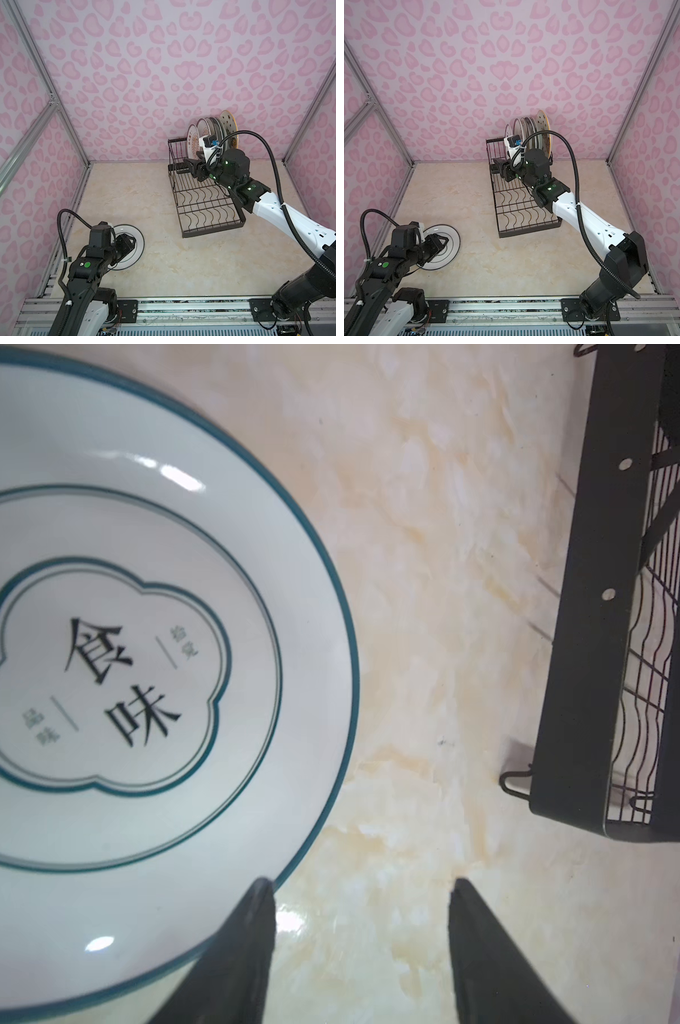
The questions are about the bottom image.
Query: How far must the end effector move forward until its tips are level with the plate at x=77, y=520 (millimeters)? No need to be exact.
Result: Around 85 mm
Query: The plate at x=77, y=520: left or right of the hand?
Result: Left
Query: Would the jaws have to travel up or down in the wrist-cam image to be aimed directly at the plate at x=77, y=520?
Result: Up
